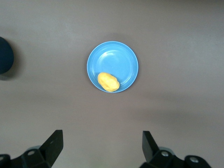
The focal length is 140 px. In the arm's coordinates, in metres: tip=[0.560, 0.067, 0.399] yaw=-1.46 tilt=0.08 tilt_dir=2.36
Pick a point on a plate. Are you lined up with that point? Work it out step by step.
Plate: at (119, 59)
Spot straight below the gripper: (114, 85)
Offset right in the image ~ 0.017 m
Offset up in the image ~ 0.095 m
Image right, in the arm's axes = (cos(yaw), sin(yaw)) = (cos(-1.46), sin(-1.46)) = (0.111, -0.994)
Image up, in the arm's axes = (-sin(yaw), cos(yaw)) = (0.994, 0.111)
Move = offset right * image right + offset up * image up = 0.017 * (0.111, -0.994) + 0.095 * (0.994, 0.111) = (0.096, -0.006) m
Target = tip + move = (0.560, 0.067) + (0.096, -0.006) = (0.656, 0.061) m
Distance to move = sqrt(0.096**2 + (-0.006)**2) = 0.096 m
Lined up (within 0.02 m)? 0.096 >= 0.02, so no
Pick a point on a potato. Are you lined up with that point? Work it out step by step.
Potato: at (107, 82)
Spot straight below the gripper: (114, 85)
Offset right in the image ~ -0.025 m
Offset up in the image ~ 0.011 m
Image right, in the arm's axes = (cos(yaw), sin(yaw)) = (cos(-1.46), sin(-1.46)) = (0.111, -0.994)
Image up, in the arm's axes = (-sin(yaw), cos(yaw)) = (0.994, 0.111)
Move = offset right * image right + offset up * image up = -0.025 * (0.111, -0.994) + 0.011 * (0.994, 0.111) = (0.008, 0.026) m
Target = tip + move = (0.560, 0.067) + (0.008, 0.026) = (0.568, 0.093) m
Distance to move = sqrt(0.008**2 + 0.026**2) = 0.027 m
Lined up (within 0.02 m)? 0.027 >= 0.02, so no
